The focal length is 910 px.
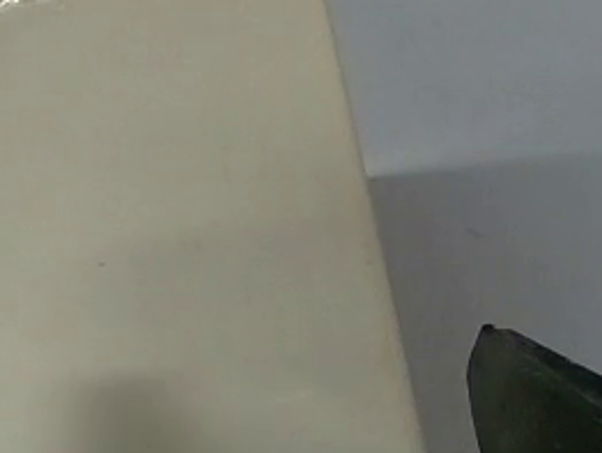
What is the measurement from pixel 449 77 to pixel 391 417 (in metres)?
0.30

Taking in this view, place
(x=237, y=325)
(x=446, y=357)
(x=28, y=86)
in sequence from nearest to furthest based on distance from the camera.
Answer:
1. (x=237, y=325)
2. (x=28, y=86)
3. (x=446, y=357)

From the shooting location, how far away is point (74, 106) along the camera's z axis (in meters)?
0.20

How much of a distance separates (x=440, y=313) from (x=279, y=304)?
0.24m

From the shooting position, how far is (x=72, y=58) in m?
0.20

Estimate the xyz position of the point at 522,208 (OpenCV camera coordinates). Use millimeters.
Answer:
(99, -8, 425)

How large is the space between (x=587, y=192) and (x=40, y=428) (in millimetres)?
306

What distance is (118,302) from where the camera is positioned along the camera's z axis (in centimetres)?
18.8

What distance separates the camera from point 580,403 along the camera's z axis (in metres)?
0.11

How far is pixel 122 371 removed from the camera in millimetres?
184

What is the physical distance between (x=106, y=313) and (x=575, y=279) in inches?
10.91

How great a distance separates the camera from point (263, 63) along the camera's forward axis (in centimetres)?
19.6

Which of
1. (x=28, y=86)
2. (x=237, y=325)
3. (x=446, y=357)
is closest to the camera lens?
(x=237, y=325)

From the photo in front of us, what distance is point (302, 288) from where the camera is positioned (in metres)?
0.18

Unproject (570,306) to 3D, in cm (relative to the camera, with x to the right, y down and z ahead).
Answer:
(11.6, 3.5, 41.1)

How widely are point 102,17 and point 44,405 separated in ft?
0.29

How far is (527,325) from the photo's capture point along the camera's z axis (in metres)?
0.41

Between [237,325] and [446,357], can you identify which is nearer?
[237,325]

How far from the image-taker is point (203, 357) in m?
0.18

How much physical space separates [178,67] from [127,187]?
0.095 feet

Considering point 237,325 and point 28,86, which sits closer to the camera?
point 237,325

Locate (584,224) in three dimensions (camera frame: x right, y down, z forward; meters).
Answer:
(0.125, -0.001, 0.419)
